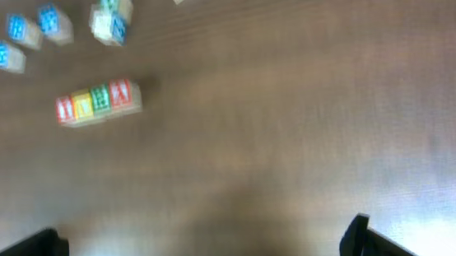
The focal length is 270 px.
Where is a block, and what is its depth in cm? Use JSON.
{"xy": [25, 33], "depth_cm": 41.6}
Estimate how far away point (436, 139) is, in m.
0.270
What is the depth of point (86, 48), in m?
0.410
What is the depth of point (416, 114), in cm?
27.6
